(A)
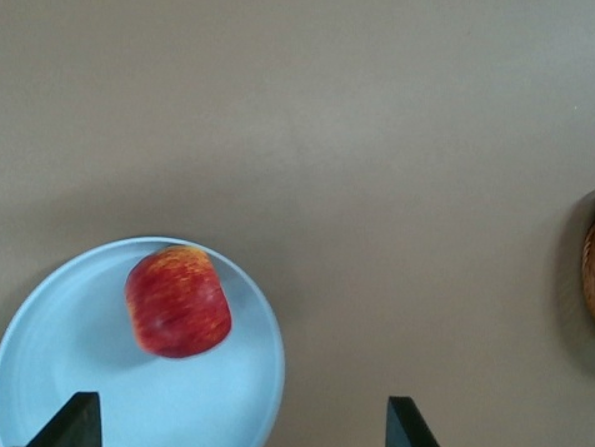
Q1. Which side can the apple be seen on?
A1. left

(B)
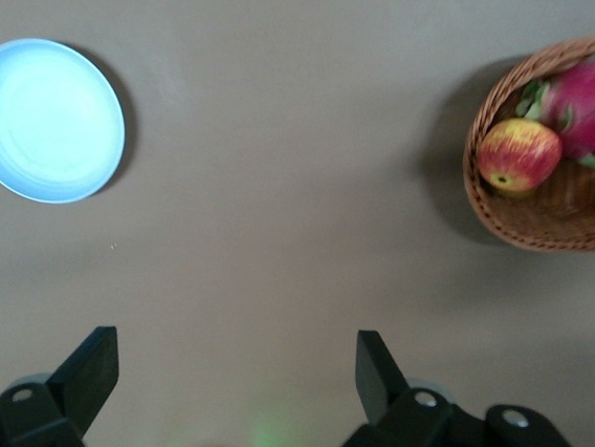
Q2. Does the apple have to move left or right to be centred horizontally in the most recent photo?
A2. left

